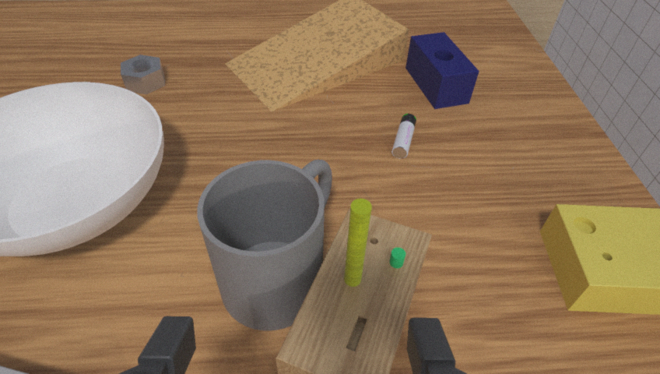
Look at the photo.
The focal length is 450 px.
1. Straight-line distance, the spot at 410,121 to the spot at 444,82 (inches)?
~2 inches
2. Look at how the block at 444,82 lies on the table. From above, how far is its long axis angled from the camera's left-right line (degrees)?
~74°
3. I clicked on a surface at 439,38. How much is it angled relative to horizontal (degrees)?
~0°
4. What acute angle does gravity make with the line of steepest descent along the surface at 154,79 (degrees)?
~0°
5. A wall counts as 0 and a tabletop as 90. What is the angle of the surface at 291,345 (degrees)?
~90°
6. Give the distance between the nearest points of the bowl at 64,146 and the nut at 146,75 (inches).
~3 inches
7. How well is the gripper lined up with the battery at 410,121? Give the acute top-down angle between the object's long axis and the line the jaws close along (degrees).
~74°
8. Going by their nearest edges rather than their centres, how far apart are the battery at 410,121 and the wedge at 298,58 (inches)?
~3 inches
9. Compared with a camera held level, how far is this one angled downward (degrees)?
~47°
